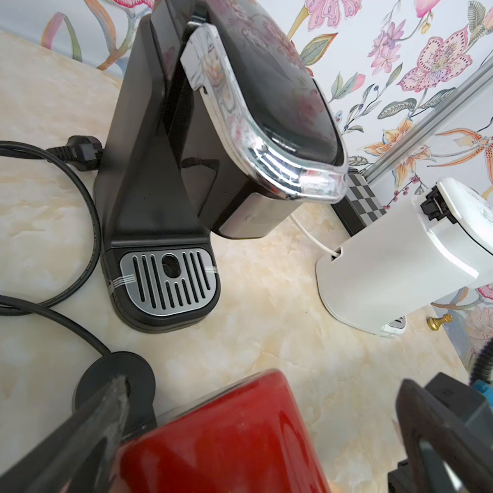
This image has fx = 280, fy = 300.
The range from the camera to the lid at (487, 228) is 31.9 cm.
Measured sideways from the fingers, the position of the lid at (487, 228) is 25.9 cm right.
